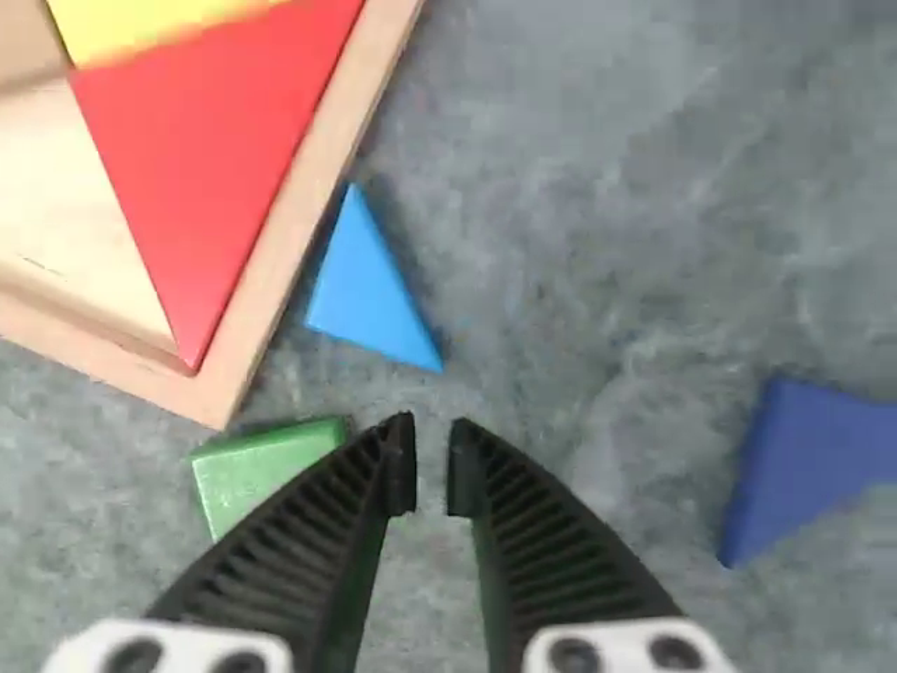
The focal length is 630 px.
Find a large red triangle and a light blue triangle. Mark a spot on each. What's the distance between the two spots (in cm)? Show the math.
Large red triangle: at (198, 119), depth ~ 13.8 cm
Light blue triangle: at (362, 304), depth ~ 14.6 cm
Offset in the image plane ~ 5.3 cm
Depth offset = 14.6 - 13.8 = 0.8 cm
Total distance = sqrt(offset in the image plane**2 + depth offset**2) = sqrt(5.3**2 + 0.8**2) = 5.4 cm
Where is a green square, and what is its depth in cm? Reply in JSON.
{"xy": [238, 473], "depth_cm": 15.1}
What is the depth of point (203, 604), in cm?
8.0
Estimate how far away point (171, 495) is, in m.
0.159
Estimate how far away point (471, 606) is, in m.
0.164
